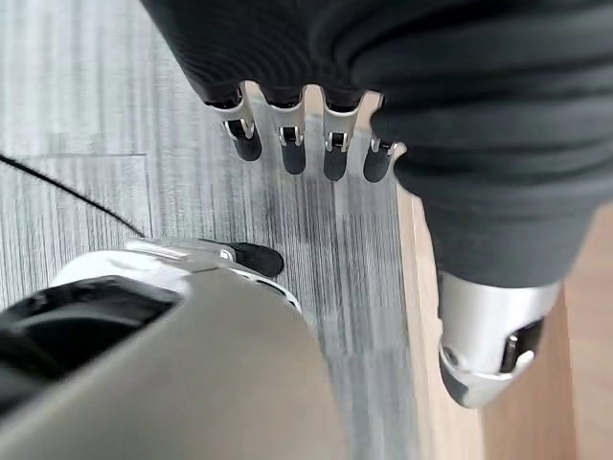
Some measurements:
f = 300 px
**What's the distance from my viewpoint to the spot at (366, 210)?**
24.7 inches

**Could you estimate how far the spot at (33, 416) is from the camera?**
2.5 inches

**Has the spot at (445, 423) got more than 10 inches of space between it and the camera?**
yes

**Compared with the spot at (195, 444), is the spot at (328, 425) farther from the camera?**
yes

**Compute the depth of the spot at (364, 312) in camera coordinates.**
24.7 inches

**Depth estimate for the spot at (117, 318), please.**
4.4 inches

**What's the length of the vector from the spot at (195, 444) to the spot at (328, 425)?**
2.2 inches

